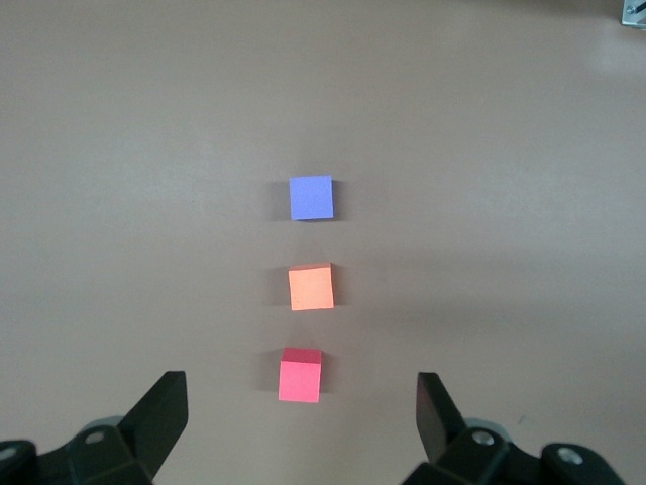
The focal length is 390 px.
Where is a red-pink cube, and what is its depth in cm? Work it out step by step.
Location: (299, 383)
Opposite edges: (298, 401), (301, 349)
Apparent size = sqrt((301 - 298)**2 + (401 - 349)**2) = 52 px
Actual size ~ 7.8 cm
Distance = focal length * actual size / apparent size = 390 * 7.8 / 52 = 58.5 cm
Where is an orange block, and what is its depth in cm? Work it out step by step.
Location: (310, 280)
Opposite edges: (309, 265), (312, 308)
Apparent size = sqrt((312 - 309)**2 + (308 - 265)**2) = 43 px
Actual size ~ 6.4 cm
Distance = focal length * actual size / apparent size = 390 * 6.4 / 43 = 58.0 cm
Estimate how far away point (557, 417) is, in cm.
66.2
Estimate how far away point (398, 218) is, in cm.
62.5
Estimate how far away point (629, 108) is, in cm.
61.7
